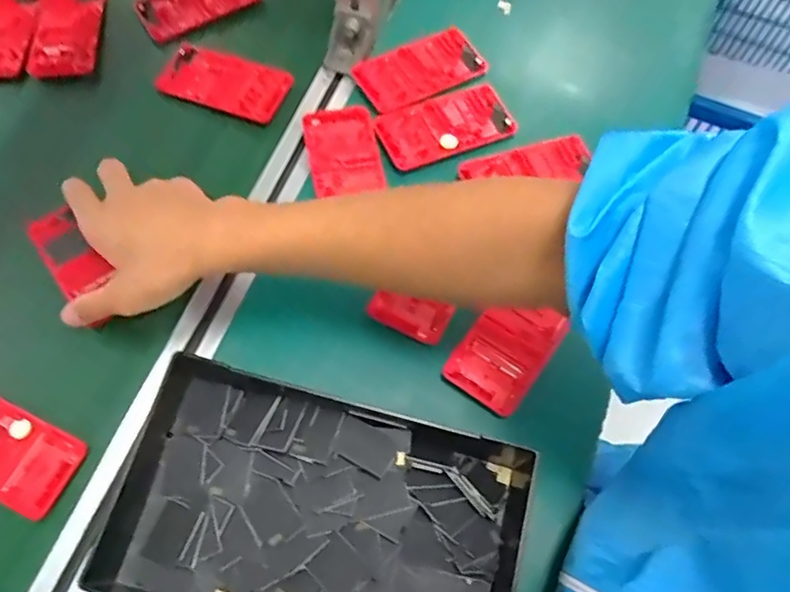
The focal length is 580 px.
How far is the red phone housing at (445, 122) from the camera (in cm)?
52.8
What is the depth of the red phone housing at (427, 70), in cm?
54.7
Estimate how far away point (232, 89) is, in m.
0.55
